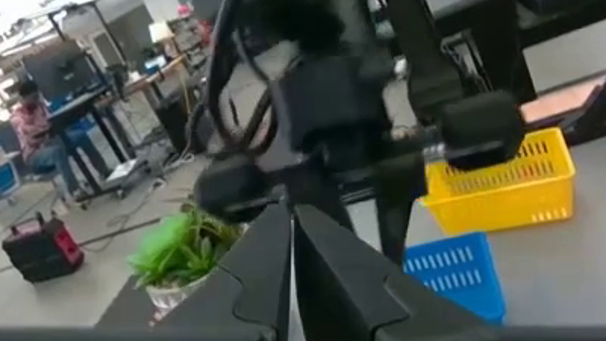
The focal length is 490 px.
- Should someone push the plant located at [184, 247] rightward, as the camera sees it, to bring it within the gripper's reach?
- Yes.
- One statement says the plant located at [184, 247] is right of the image centre; another says it is left. Which should be accepted, the second or the first?
- The second.
